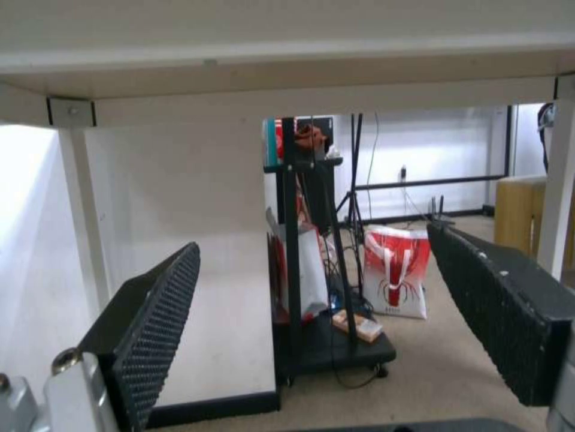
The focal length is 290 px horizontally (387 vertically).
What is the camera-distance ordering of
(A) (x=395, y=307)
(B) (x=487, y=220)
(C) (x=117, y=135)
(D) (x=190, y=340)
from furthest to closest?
(B) (x=487, y=220) > (A) (x=395, y=307) > (D) (x=190, y=340) > (C) (x=117, y=135)

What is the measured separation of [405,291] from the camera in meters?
1.331

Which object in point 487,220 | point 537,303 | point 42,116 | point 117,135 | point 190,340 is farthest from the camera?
point 487,220

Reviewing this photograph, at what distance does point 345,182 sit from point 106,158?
238.9 cm

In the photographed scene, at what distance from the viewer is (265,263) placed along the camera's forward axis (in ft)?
2.799

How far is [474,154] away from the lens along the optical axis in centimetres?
311.2

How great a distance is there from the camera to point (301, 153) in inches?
38.16

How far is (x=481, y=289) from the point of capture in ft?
0.292

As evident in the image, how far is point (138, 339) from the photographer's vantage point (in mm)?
78

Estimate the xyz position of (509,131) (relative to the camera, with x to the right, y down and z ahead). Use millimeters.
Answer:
(2141, -651, 2837)

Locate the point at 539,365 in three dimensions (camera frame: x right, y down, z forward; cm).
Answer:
(6.0, 2.6, 7.0)

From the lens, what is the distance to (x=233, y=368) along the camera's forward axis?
0.886 m

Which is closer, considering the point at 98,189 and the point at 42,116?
the point at 42,116

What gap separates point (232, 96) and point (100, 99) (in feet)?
0.943

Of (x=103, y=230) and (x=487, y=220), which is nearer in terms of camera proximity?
(x=103, y=230)

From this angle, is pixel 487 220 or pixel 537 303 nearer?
pixel 537 303

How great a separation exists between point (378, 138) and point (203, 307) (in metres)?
2.566

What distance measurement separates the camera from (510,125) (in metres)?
2.818

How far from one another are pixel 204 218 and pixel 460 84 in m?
0.708

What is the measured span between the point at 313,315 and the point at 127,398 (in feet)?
3.799

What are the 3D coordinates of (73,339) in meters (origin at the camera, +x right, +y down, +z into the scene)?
(-0.623, 0.258, 0.824)

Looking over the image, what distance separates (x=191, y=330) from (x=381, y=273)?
874mm

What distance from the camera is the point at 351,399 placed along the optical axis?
940 millimetres
